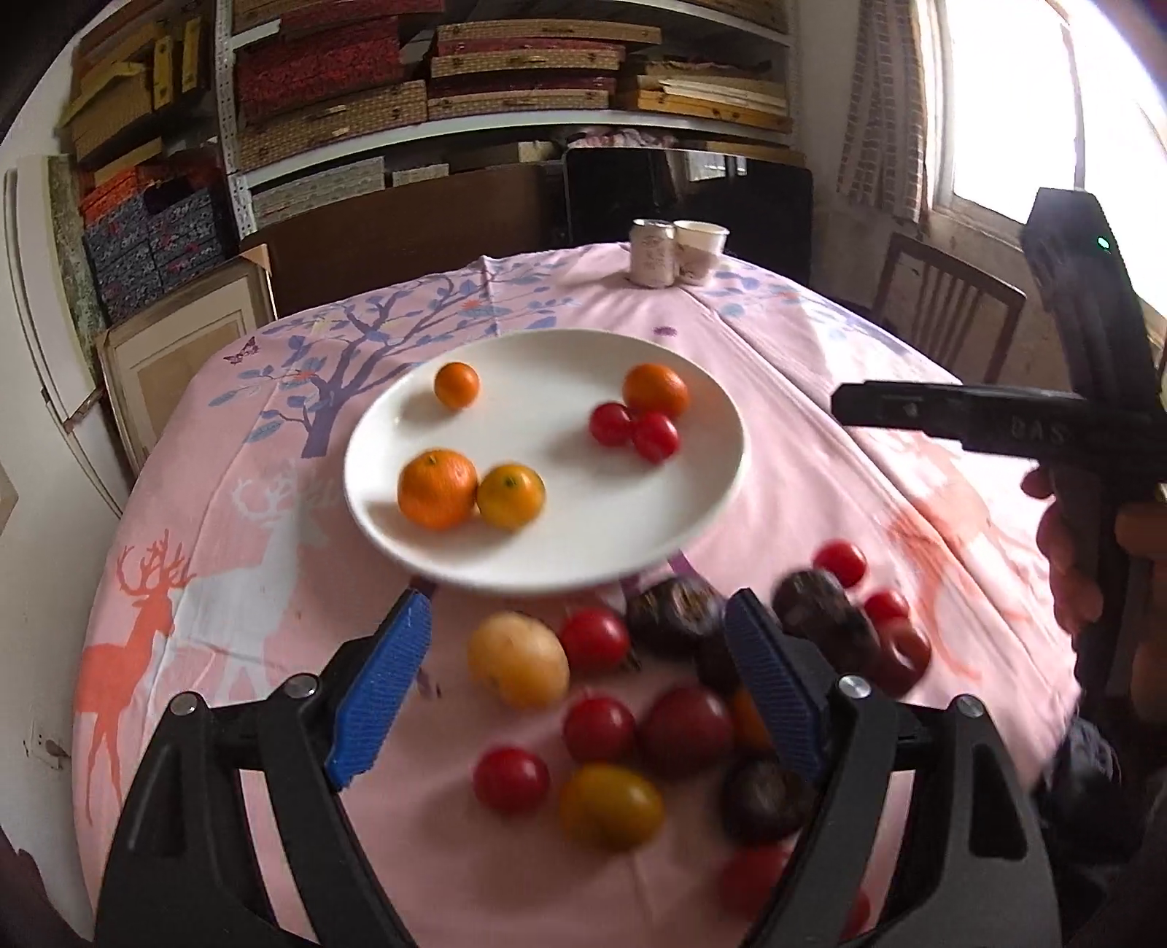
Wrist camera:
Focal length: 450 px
### narrower than 0.02 m, the small orange fruit at 439,482?
(a) No
(b) Yes
(a) No

### The pale yellow fruit at 516,656 and the white plate at 618,515: which one is nearer to the camera?
(a) the white plate
(b) the pale yellow fruit
(b) the pale yellow fruit

### distance from camera to the small orange fruit at 439,482?
(a) 0.23 m
(b) 0.34 m
(c) 0.15 m
(d) 0.51 m
(a) 0.23 m

